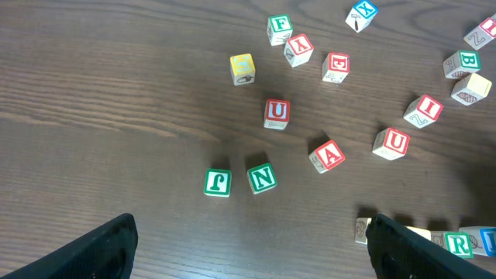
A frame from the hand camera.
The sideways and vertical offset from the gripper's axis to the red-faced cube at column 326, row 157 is 3.8 inches to the right and 3.4 inches down.
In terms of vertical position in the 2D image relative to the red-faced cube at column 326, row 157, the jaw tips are further down.
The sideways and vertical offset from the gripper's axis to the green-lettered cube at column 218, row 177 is 1.5 inches to the left and 4.0 inches down.
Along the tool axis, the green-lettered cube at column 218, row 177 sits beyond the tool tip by 7.1 inches.
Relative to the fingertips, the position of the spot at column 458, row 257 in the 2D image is lower.
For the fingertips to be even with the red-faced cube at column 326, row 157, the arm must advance 8.0 inches.
